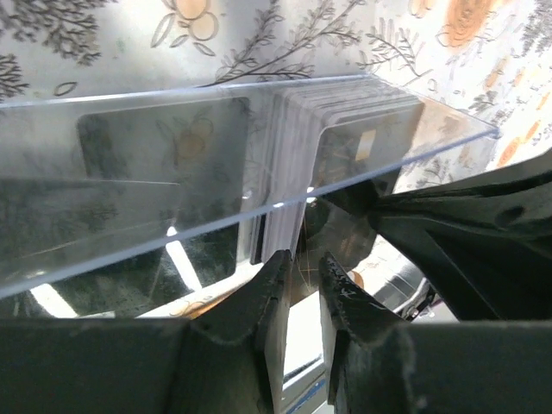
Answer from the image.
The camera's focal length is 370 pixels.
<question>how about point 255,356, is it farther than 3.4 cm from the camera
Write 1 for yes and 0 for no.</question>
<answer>1</answer>
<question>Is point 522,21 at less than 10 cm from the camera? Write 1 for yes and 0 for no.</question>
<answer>0</answer>
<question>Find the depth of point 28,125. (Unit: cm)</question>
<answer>That's 9.8 cm.</answer>
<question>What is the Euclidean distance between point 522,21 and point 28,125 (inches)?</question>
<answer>The distance is about 10.7 in.</answer>
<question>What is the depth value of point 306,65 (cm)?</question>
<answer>I'd estimate 14.2 cm.</answer>
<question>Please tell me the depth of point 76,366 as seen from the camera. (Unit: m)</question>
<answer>Maybe 0.033 m.</answer>
